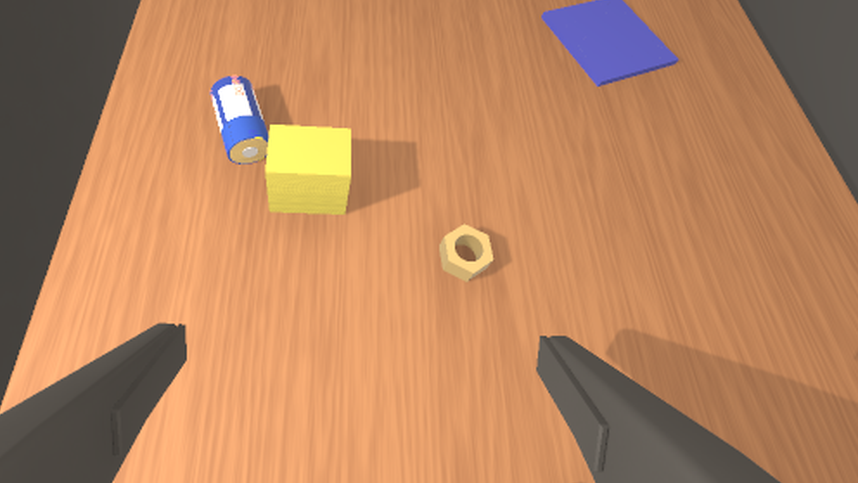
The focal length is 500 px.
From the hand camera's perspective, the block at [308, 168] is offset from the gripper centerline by 0.017 m up.
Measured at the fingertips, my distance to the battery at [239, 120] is 0.260 m.
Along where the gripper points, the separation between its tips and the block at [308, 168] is 0.193 m.
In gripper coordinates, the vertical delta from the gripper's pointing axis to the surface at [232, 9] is 0.138 m up.
